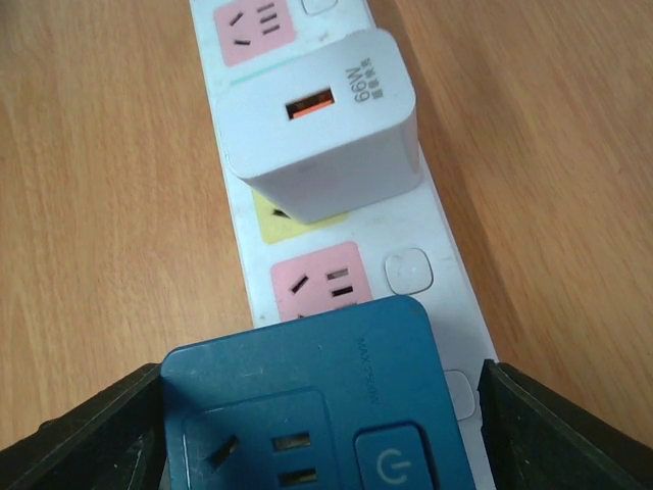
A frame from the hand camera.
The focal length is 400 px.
Using a camera frame where z increases straight out from the lens, is the z value of the long white power strip smaller than that of the power button at pixel [391, 453]?
No.
If someone denied that the blue plastic plug is nearer the camera than the long white power strip, would they be right or wrong?
Wrong.
